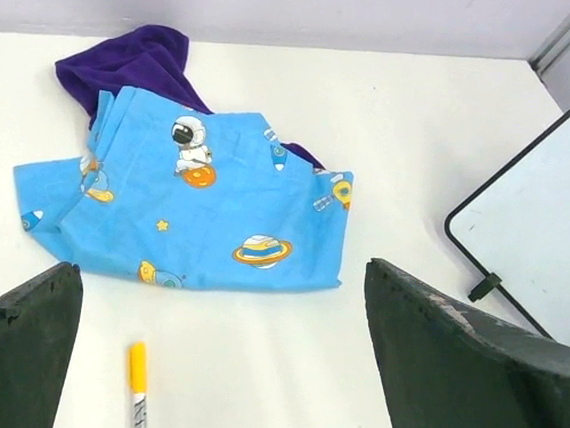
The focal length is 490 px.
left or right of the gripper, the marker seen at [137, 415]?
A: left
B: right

A

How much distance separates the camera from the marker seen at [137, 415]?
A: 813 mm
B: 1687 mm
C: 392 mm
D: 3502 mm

C

